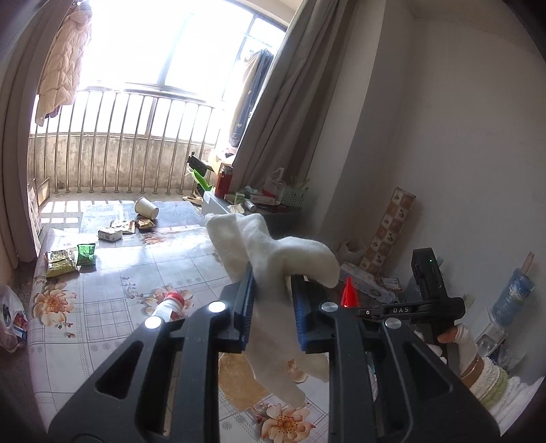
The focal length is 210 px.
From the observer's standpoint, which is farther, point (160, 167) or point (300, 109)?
point (160, 167)

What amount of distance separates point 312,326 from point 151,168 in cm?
229.1

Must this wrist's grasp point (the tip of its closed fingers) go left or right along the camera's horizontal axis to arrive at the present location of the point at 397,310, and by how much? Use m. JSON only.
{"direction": "right", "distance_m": 0.156}

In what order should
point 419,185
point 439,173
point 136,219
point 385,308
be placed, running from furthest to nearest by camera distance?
point 419,185 > point 439,173 > point 136,219 > point 385,308

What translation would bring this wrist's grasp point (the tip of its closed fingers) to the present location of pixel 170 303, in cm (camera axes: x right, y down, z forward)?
(-18.6, 11.9, 18.5)

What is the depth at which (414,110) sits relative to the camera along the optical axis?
1343 mm

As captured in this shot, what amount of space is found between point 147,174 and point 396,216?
7.632 feet

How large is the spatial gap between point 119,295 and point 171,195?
196.0 cm

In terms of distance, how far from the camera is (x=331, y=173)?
1379 mm

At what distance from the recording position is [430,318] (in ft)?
0.619

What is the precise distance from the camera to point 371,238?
66.79 inches

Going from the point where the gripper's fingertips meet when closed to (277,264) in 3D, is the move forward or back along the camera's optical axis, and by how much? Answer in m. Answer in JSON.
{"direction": "back", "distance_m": 0.019}

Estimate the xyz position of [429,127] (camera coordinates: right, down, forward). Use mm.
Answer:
(1273, -741, 1269)

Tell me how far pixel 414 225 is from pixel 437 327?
1544 mm

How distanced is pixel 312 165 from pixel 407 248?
3.413 ft

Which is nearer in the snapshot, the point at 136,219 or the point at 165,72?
the point at 136,219

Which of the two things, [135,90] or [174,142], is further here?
[174,142]

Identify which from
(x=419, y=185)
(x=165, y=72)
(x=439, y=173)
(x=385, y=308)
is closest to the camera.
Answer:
(x=385, y=308)

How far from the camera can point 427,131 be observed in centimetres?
128.4

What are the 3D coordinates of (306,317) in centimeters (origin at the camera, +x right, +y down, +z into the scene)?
(1.3, 4.2, 8.0)

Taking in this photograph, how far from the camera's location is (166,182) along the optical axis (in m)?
2.052

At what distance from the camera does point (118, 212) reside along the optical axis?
26.08 inches

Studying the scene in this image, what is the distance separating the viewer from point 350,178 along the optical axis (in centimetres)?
140.8

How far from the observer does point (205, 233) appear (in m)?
0.720

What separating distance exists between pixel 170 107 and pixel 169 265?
6.089 ft

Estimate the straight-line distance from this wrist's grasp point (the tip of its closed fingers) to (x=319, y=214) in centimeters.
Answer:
136.8

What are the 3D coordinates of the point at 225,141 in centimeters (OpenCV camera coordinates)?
(-43.7, -66.6, 174.7)
